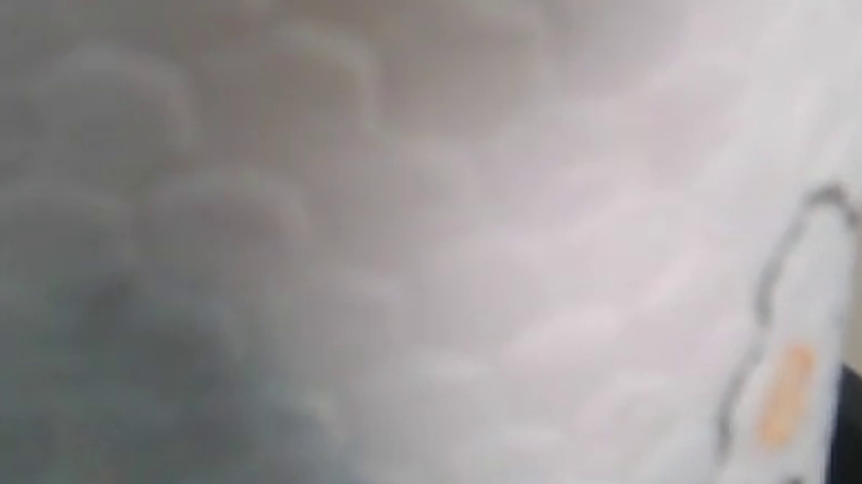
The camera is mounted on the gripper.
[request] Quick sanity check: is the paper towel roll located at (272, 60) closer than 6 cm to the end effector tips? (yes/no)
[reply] No.
